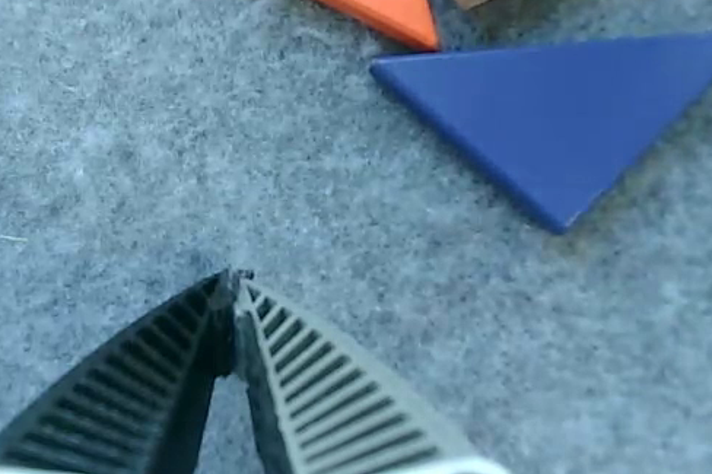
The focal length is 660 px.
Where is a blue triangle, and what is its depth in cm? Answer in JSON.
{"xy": [555, 121], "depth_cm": 12.0}
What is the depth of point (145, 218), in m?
0.14
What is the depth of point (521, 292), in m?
0.13
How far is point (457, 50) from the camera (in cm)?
13.3
